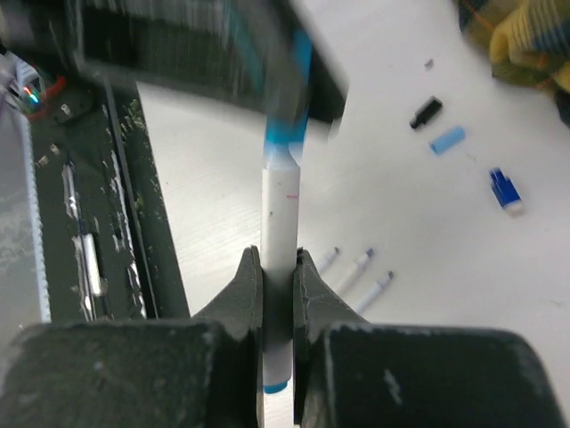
**Question:** Can you tell me which is farther away, the point at column 217, row 217 or the point at column 304, row 110? Answer in a sentence.
**Answer:** In this photo, of the point at column 217, row 217 and the point at column 304, row 110, the more distant one is the point at column 217, row 217.

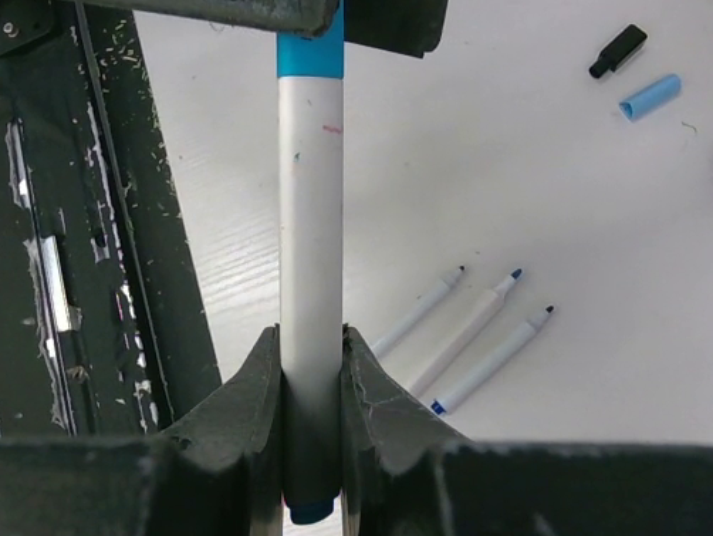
**Question:** Can you tell me which is farther away, the point at column 185, row 289 or the point at column 263, row 494? Answer in a sentence.
**Answer:** In this photo, of the point at column 185, row 289 and the point at column 263, row 494, the more distant one is the point at column 185, row 289.

